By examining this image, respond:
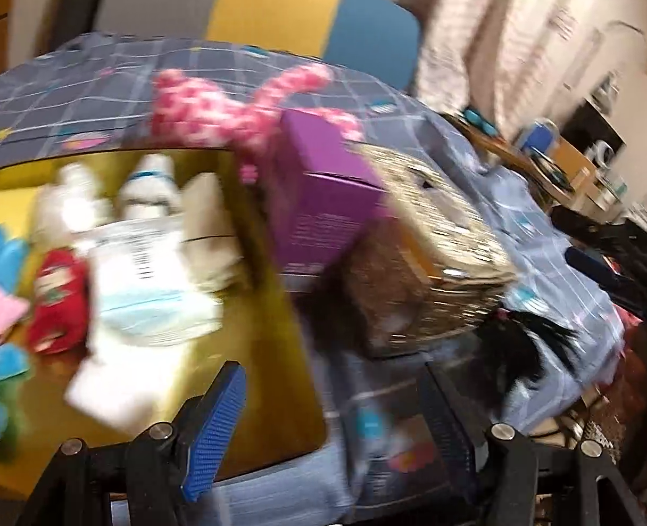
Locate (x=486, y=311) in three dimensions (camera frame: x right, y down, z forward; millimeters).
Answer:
(139, 40, 252)

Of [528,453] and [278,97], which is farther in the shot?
[278,97]

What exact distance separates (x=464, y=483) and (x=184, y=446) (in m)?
0.071

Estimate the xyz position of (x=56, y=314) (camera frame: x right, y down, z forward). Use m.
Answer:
(-0.155, 0.028, 0.141)

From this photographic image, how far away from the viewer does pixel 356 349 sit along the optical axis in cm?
24.3

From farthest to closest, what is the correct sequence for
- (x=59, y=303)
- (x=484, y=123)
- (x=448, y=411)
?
1. (x=484, y=123)
2. (x=59, y=303)
3. (x=448, y=411)

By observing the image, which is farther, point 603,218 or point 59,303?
point 603,218

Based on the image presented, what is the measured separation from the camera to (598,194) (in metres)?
1.709

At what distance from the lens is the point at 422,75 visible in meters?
1.089

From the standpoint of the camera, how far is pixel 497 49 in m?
1.017

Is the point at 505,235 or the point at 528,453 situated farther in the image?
the point at 505,235

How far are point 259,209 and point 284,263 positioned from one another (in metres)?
0.049

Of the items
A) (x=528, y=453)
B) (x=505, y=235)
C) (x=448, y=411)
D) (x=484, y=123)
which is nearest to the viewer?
(x=528, y=453)

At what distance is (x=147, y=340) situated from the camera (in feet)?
0.559

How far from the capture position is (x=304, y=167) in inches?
7.27

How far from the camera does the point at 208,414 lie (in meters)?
0.081

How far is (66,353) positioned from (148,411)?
0.077 m

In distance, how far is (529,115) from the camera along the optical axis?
5.530 ft

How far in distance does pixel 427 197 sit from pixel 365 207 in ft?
0.209

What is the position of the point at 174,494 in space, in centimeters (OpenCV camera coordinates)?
(-3.3, 5.0, 5.3)

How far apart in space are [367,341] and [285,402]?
8.0 centimetres

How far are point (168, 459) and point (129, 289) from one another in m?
0.132

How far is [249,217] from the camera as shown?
0.243 m
